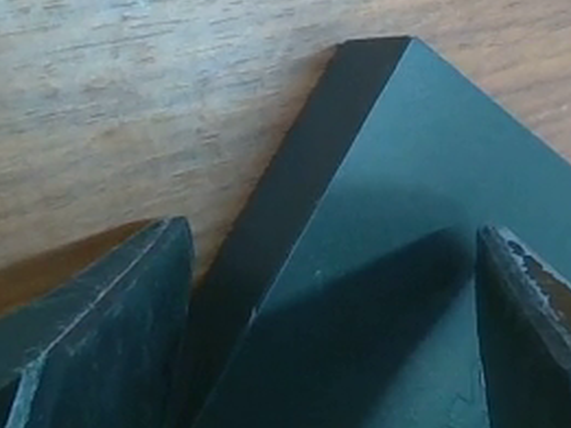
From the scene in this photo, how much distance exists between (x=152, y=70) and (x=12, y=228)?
1.36 inches

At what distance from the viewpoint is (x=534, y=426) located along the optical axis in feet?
0.322

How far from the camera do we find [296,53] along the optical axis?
16.1cm

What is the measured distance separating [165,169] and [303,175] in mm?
25

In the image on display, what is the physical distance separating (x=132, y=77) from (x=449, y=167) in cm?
5.7

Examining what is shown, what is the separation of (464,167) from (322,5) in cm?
4.2

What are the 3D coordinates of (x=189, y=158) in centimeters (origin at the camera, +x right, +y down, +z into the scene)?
(-1.7, -1.0, 15.6)

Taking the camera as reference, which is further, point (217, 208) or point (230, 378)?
point (217, 208)

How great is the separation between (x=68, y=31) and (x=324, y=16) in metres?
0.048

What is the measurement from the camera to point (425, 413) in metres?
0.153

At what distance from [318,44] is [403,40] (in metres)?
0.024

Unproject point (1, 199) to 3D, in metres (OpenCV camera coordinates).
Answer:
(-0.046, -0.003, 0.144)

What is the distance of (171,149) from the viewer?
6.08 inches

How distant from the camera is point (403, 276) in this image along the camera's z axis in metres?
0.147

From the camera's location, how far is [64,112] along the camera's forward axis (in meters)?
0.146

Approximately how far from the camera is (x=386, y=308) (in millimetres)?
147

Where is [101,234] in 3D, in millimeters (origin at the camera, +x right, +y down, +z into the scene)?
(-31, 3, 151)

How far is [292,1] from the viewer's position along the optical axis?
16.0 centimetres

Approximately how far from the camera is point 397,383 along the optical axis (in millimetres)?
149

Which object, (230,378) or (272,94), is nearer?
(230,378)
